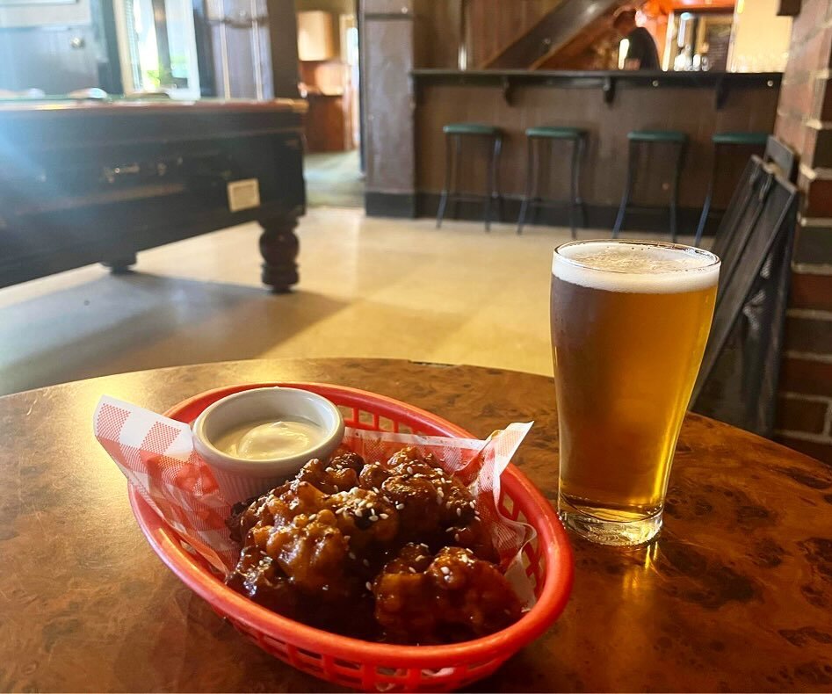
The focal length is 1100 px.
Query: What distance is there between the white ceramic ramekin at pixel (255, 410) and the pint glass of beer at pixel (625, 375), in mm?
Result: 178
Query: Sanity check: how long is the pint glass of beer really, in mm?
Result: 138
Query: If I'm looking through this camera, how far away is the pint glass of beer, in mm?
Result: 489
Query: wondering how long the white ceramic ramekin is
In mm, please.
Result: 67
